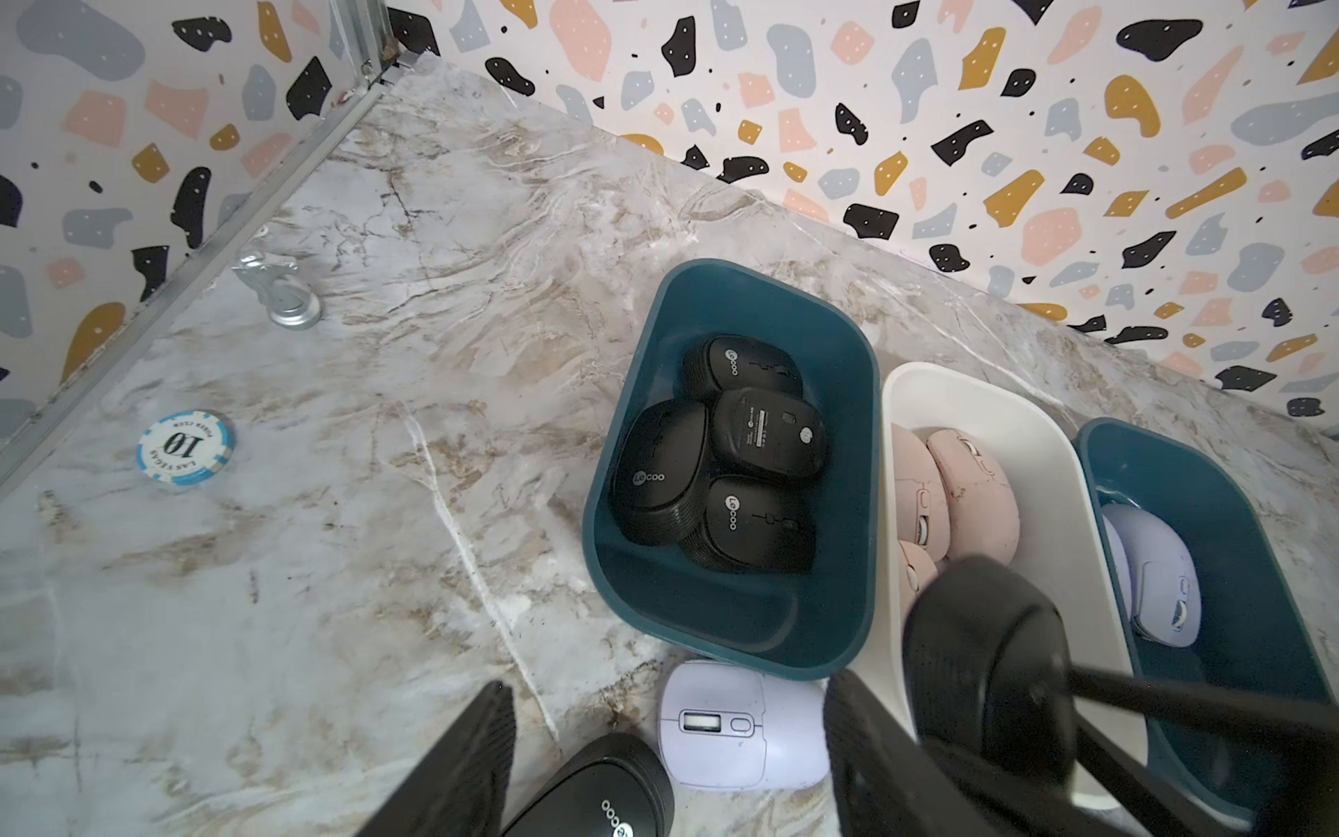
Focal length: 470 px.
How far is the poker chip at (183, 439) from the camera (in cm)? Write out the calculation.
Actual size ≈ 4.1 cm
Endpoints: (175, 414), (198, 482)
Size in pixels = √((198 - 175)² + (482 - 414)²) = 72 px
Distance = focal length × actual size / size in pixels = 470 × 4.1 / 72 = 26.8 cm
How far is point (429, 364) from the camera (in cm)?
32.1
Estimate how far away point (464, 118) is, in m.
0.428
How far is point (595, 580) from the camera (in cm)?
22.5
